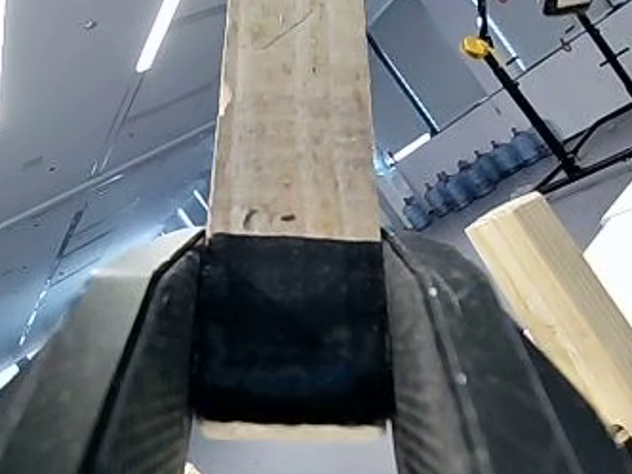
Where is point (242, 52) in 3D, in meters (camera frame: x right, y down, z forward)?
(-0.014, -0.036, 0.111)

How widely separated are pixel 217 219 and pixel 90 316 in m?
0.031

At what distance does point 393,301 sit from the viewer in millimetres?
84

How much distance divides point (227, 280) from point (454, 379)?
0.133 ft

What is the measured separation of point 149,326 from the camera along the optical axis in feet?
0.217

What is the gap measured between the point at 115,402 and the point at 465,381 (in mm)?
35

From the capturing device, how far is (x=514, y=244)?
20.6cm

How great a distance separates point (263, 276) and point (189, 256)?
1.2 centimetres

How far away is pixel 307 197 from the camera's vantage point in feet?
0.315

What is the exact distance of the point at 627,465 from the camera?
0.053 meters

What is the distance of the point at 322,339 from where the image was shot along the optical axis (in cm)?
8.5

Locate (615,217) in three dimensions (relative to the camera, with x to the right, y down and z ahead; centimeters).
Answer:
(46.3, -3.0, 89.8)

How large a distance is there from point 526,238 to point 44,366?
17.7 cm

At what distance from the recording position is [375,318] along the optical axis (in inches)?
3.40

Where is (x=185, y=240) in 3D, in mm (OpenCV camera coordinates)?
(-20, 1, 86)

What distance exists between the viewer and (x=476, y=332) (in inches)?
2.50

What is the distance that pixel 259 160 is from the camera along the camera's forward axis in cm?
9.9
